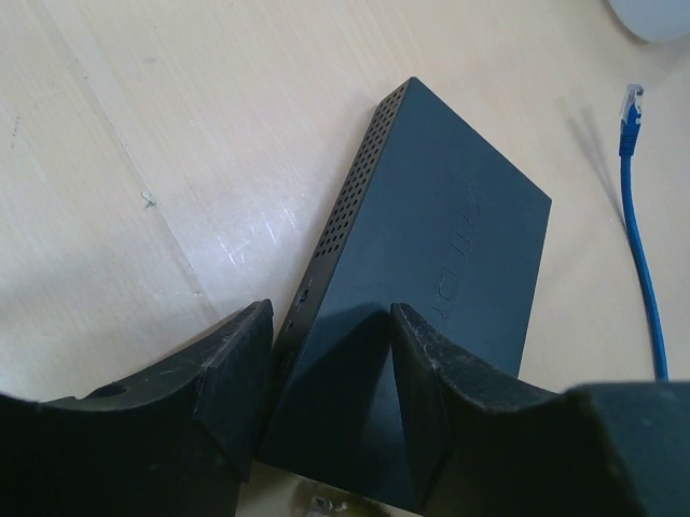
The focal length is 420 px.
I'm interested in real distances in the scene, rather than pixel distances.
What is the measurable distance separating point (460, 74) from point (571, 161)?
0.104 m

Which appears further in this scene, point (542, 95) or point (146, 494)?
point (542, 95)

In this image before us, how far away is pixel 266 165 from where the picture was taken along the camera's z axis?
163 millimetres

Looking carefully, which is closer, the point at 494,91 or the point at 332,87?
the point at 332,87

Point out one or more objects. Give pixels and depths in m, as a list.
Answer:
- switch (442,270): 0.163 m

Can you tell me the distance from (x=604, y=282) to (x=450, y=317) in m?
0.172

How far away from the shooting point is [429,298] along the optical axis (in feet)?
0.517

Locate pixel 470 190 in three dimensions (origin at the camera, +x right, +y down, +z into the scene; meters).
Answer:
(0.051, -0.031, 0.177)

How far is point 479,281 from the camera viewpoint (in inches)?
6.74

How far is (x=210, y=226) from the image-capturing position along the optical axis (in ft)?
0.487

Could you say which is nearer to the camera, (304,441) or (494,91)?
(304,441)

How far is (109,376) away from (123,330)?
1.4 centimetres

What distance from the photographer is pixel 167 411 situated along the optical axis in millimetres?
63

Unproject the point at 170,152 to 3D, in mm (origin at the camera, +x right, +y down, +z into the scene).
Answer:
(-61, -39, 145)

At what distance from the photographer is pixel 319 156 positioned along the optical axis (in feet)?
0.579

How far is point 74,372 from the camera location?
12.1cm

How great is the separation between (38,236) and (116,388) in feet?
0.241

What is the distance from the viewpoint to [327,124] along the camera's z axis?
181 millimetres
